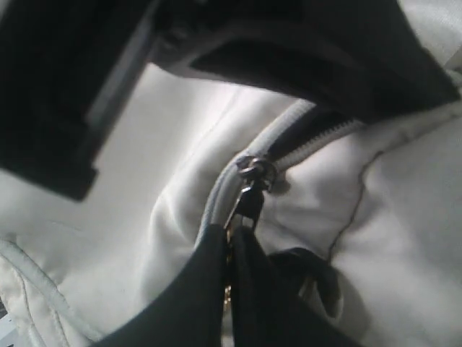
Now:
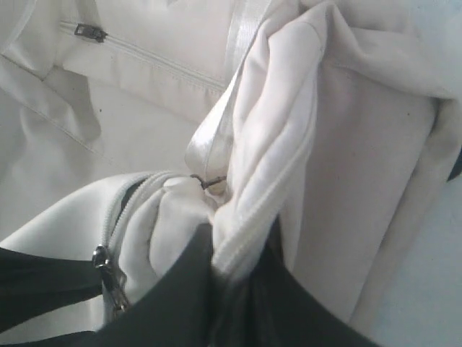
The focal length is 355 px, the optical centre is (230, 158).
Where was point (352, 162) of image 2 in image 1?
out of view
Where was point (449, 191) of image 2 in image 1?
out of view
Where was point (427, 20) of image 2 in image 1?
out of view
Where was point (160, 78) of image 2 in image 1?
out of view
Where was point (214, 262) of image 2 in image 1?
moved
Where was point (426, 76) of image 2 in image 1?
out of view
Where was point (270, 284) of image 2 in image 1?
on the gripper
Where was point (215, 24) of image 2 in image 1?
out of view
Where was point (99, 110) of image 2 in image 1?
out of view
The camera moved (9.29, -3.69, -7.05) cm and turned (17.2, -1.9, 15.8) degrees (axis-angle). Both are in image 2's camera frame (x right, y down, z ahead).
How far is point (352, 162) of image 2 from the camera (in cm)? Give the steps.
In image 1: out of view, so can't triangulate
Depth ≈ 19.3 cm
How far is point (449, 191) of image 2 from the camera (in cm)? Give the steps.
In image 1: out of view, so can't triangulate
Depth ≈ 18.9 cm
